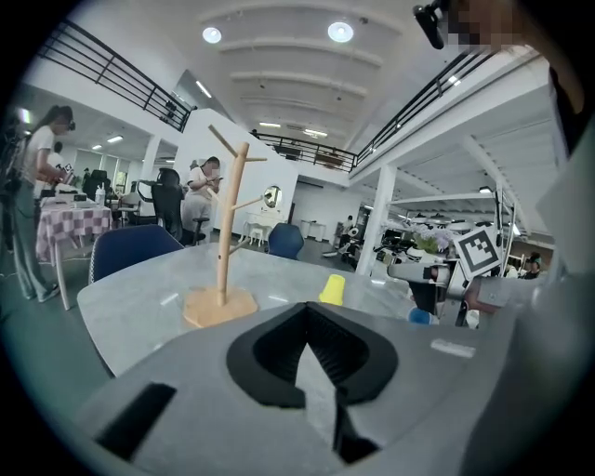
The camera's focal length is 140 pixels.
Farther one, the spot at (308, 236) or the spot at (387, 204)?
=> The spot at (308, 236)
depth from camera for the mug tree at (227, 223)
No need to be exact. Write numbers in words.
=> Twenty-three centimetres
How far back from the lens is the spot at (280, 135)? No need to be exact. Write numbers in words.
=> Six hundred ninety centimetres
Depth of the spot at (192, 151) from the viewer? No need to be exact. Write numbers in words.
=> Three hundred seven centimetres
